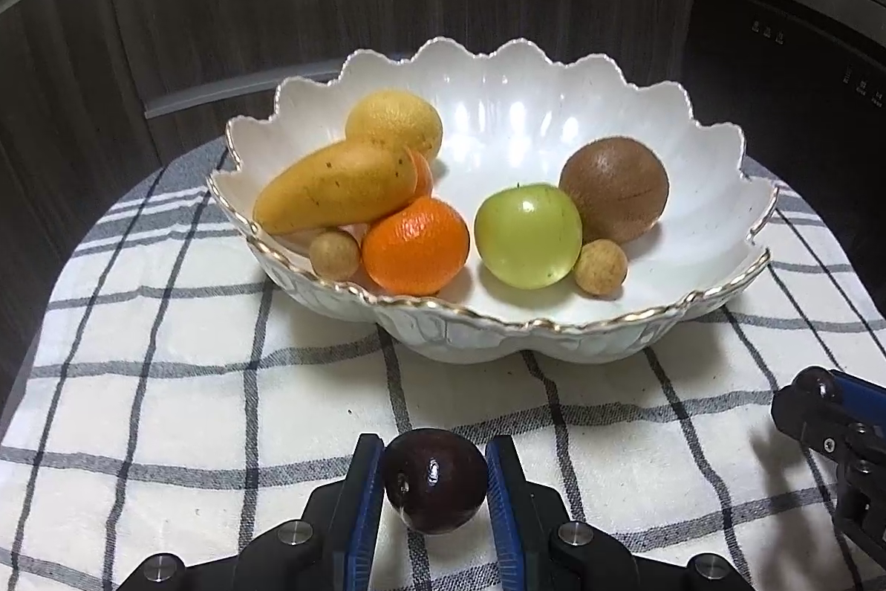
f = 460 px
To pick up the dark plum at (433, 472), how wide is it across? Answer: Looks like 2.5cm.
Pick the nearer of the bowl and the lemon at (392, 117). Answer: Pretty sure it's the lemon.
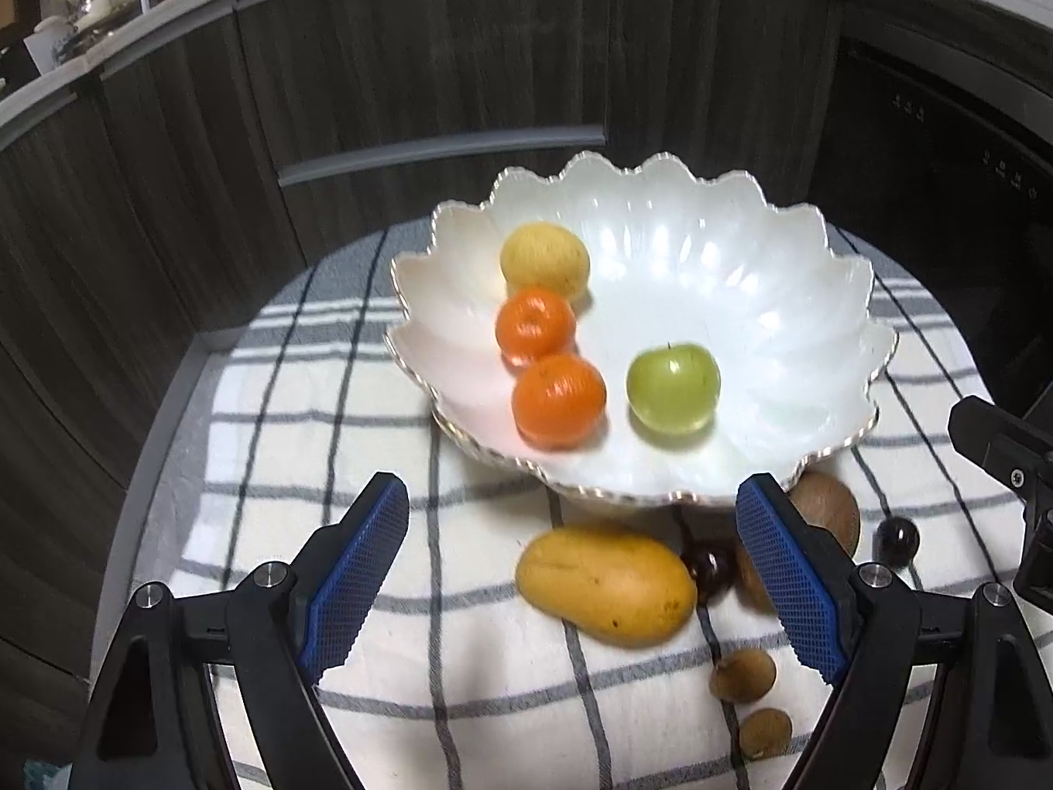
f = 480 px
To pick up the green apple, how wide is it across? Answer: Looks like 4.6cm.
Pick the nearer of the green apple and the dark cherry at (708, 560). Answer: Pretty sure it's the dark cherry.
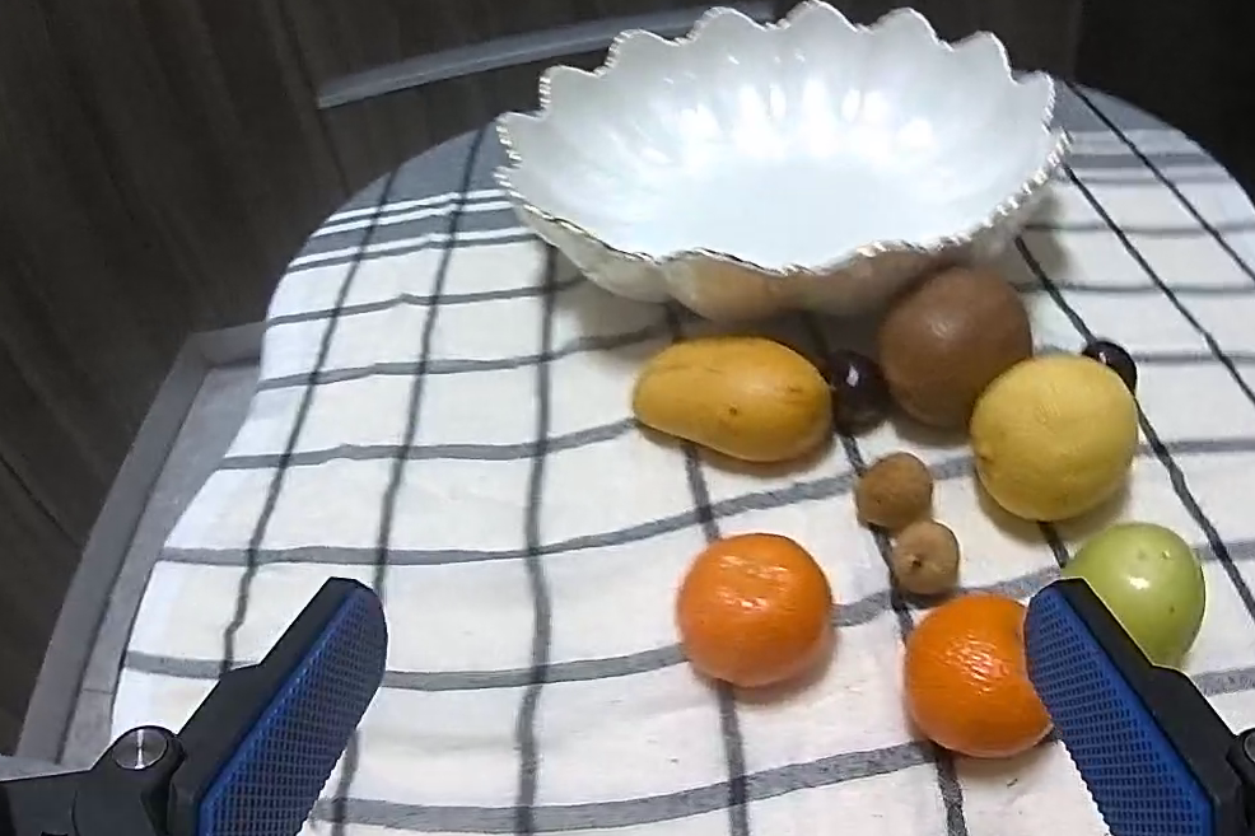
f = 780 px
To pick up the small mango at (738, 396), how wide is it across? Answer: Looks like 4.4cm.
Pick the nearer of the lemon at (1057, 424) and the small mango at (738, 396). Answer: Pretty sure it's the lemon.
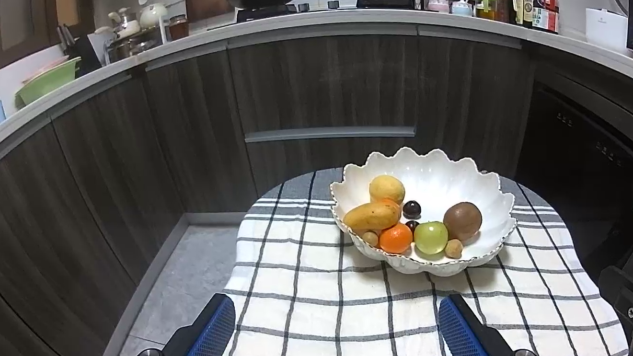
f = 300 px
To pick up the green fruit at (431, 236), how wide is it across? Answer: Looks like 4.6cm.
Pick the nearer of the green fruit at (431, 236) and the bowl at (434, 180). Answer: Pretty sure it's the green fruit.
